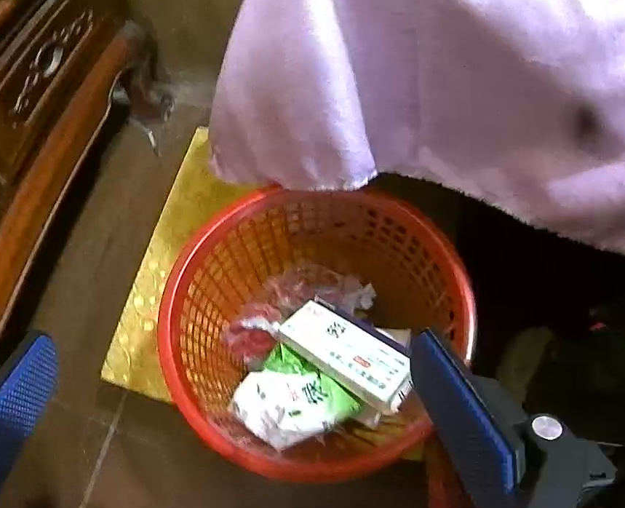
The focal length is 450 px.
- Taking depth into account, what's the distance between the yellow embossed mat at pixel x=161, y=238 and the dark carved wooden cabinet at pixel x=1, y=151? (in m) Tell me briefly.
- Approximately 0.223 meters.
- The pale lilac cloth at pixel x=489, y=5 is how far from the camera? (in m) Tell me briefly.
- Looks like 0.187 meters.
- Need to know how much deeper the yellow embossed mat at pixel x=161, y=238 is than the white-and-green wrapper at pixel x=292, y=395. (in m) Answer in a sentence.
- My estimate is 0.198 meters.
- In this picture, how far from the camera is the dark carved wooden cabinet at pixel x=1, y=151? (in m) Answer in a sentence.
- I'd say 0.414 meters.
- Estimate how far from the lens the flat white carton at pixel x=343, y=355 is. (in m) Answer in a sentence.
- The camera is 0.328 meters from the flat white carton at pixel x=343, y=355.
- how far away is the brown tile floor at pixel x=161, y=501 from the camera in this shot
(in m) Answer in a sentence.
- I'd say 0.538 meters.
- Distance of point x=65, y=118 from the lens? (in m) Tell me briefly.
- Around 0.514 meters.
